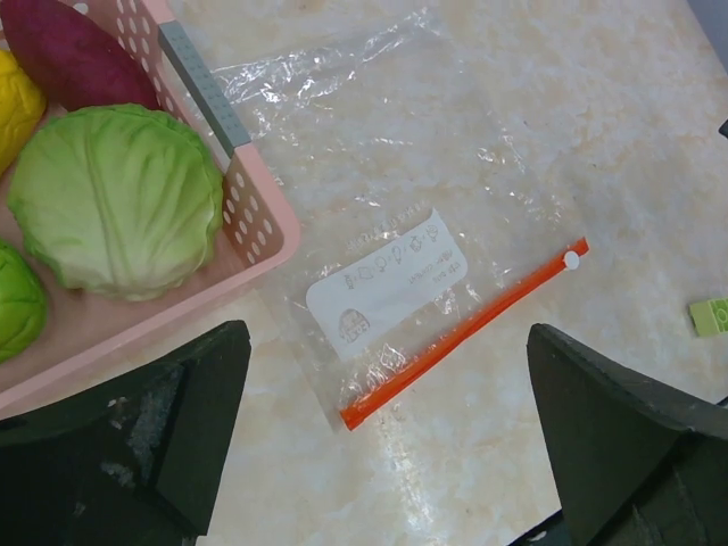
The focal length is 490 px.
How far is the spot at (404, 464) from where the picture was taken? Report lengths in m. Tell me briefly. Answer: The depth is 0.319 metres.
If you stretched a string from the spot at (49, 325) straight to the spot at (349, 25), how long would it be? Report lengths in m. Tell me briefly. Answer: The distance is about 0.321 metres.
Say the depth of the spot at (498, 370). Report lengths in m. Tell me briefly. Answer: Roughly 0.364 metres from the viewpoint.
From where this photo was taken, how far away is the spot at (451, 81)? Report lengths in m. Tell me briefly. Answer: Maybe 0.437 metres.
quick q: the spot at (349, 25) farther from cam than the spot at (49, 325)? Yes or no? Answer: yes
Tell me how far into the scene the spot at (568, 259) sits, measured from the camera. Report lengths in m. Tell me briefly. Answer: I'd say 0.406 metres.
